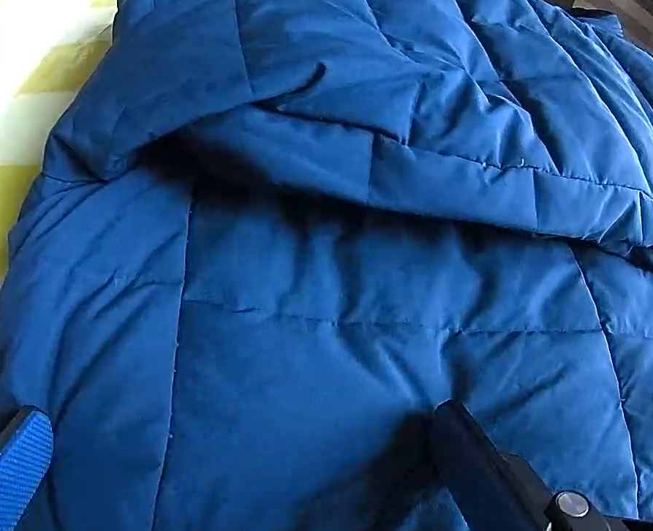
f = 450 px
Say which is more distant from the camera: the point at column 176, row 164 or the point at column 22, row 356.
the point at column 176, row 164
Depth-wise, which is further back, the point at column 321, row 306 or the point at column 6, row 99?
the point at column 6, row 99
In terms of distance to the camera, which is greater: the point at column 259, row 404 or the point at column 589, row 233?
the point at column 589, row 233
Are the camera and the point at column 542, row 382 separated by more than 7.1 centimeters? True or false?
true
Can you estimate how far the point at column 176, row 164 is from the point at column 589, row 233?
14.2 centimeters
